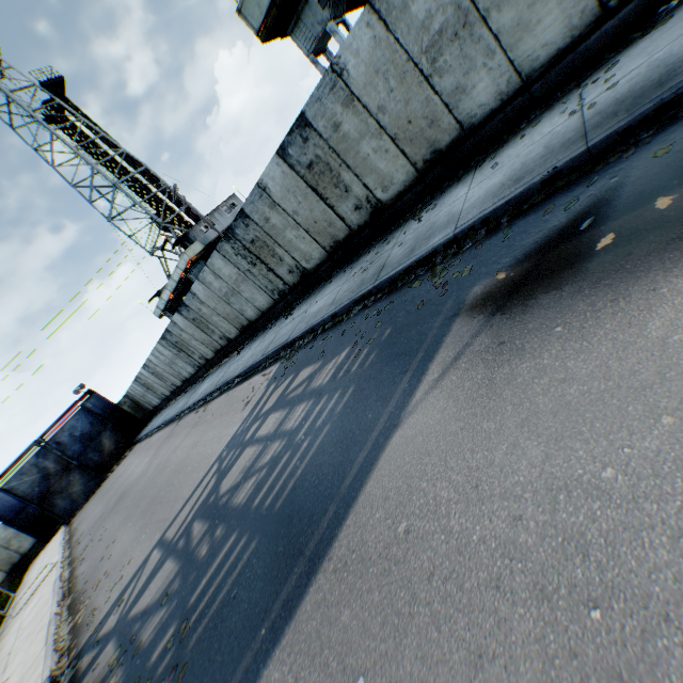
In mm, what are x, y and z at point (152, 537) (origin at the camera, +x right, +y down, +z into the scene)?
(-4145, 4285, 7473)

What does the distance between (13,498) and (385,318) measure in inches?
1427

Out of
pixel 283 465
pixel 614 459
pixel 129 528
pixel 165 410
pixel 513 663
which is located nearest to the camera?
pixel 513 663

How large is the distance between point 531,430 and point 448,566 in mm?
1041

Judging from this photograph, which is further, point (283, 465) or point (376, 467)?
point (283, 465)

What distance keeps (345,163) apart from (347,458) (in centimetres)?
723

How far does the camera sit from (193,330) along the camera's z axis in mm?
17734

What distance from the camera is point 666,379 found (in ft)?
6.34

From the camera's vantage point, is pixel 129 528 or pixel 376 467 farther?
pixel 129 528

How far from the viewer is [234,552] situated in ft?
14.2

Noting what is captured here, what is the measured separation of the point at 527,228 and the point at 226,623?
5513 millimetres

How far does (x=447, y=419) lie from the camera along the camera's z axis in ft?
9.93

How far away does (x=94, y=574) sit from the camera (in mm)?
9203

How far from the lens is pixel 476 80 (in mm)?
6277

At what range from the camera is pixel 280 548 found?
3.64 meters

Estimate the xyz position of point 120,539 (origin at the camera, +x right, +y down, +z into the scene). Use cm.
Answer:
(-630, 563, 971)

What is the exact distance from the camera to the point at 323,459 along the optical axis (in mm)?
4180

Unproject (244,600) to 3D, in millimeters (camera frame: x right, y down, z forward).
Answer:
(-988, 2648, 3494)

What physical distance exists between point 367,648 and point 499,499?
1278 millimetres

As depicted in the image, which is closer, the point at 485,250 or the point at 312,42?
the point at 485,250

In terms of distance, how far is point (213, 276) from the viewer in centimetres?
1372

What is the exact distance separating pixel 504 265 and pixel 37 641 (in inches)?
503

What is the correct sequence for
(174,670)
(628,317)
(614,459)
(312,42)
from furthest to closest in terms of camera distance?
(312,42) > (174,670) > (628,317) > (614,459)
